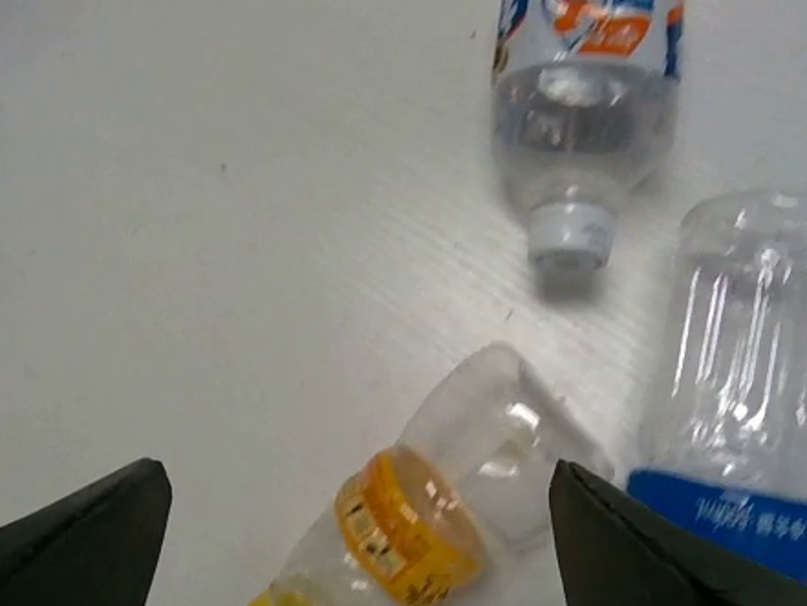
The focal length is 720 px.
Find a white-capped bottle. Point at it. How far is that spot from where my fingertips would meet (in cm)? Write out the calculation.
Where the fingertips would meet: at (358, 479), depth ≈ 14.9 cm
White-capped bottle: at (593, 17), depth ≈ 24.0 cm
Ahead = object depth − fingertip depth = 24.0 − 14.9 = 9.1 cm
Right of the fingertips ≈ 7.6 cm
Down from the fingertips ≈ -14.5 cm
Straight-line distance = √(ahead² + right² + down²) = √(9.1² + 7.6² + (-14.5)²) = 18.7 cm
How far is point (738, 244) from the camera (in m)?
0.233
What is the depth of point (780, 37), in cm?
28.7
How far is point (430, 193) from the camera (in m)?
0.311
